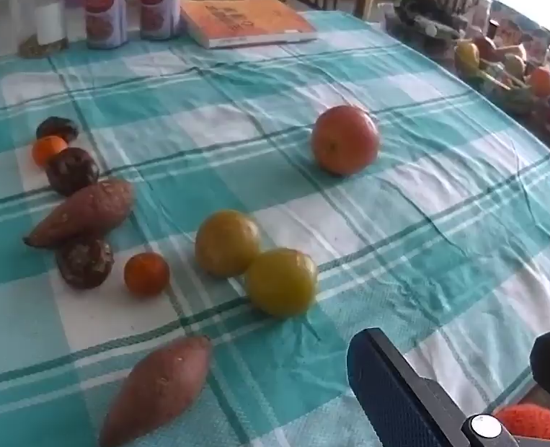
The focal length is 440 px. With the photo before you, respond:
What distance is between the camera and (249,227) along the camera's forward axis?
0.317 metres

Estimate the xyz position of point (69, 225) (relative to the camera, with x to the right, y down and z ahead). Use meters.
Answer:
(-0.152, 0.002, 0.307)

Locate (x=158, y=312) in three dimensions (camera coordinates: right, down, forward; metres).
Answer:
(-0.080, 0.063, 0.301)

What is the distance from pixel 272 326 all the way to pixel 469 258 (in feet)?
0.701

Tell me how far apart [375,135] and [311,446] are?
292 millimetres

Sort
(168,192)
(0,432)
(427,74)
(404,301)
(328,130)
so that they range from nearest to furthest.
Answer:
(0,432)
(404,301)
(168,192)
(328,130)
(427,74)

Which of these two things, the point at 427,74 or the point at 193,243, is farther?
the point at 427,74

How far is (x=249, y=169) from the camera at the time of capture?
437mm

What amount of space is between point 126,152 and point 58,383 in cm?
24.9

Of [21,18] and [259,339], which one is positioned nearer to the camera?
[259,339]

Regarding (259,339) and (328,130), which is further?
(328,130)

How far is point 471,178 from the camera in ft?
1.638

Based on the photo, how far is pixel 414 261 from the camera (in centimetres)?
38.6

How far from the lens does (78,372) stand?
0.832ft

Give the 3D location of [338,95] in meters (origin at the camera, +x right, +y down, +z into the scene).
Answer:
(0.090, -0.169, 0.581)

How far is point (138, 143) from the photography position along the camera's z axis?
1.429 feet

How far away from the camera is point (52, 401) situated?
0.235 metres

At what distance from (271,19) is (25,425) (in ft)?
2.259

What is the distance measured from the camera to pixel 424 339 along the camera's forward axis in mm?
325

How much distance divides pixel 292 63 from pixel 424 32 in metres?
0.497

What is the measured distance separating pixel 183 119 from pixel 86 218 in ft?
0.676

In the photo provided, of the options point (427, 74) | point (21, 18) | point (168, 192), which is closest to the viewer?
point (168, 192)

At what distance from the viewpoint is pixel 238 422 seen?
0.254m
